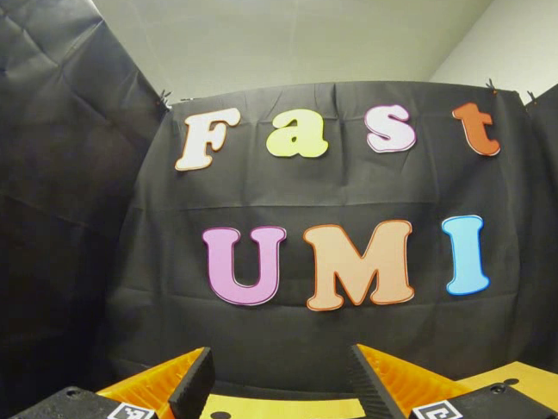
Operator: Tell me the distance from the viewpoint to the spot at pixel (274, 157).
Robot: It's roughly 995 millimeters from the lens.
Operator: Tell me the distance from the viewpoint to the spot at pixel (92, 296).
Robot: It's roughly 745 millimeters from the lens.
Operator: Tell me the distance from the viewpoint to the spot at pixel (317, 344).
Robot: It's roughly 739 millimeters from the lens.
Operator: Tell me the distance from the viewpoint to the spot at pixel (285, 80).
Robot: It's roughly 2517 millimeters from the lens.
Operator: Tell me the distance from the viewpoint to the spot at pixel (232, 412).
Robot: It's roughly 522 millimeters from the lens.
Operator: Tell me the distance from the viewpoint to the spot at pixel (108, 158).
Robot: It's roughly 819 millimeters from the lens.
